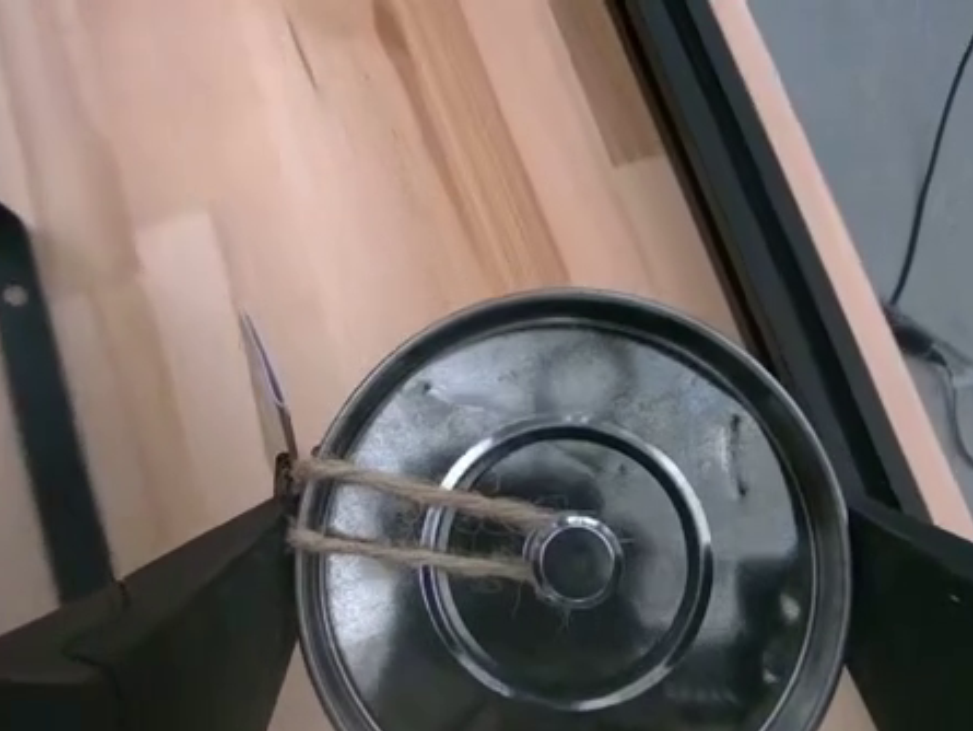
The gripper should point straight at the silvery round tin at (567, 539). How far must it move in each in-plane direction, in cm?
0.1 cm to the right, 0.2 cm down.
